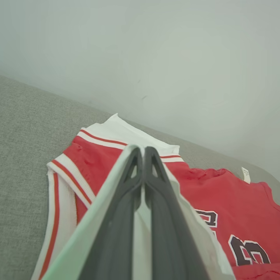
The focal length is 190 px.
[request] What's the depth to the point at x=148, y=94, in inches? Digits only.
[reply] 19
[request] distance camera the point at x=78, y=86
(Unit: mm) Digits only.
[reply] 447
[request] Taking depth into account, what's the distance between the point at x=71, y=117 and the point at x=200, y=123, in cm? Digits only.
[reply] 42
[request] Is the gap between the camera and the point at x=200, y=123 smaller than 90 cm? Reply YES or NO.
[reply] YES
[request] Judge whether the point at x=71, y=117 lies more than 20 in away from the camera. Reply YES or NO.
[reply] NO
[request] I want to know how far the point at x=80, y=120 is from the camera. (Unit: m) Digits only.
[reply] 0.27
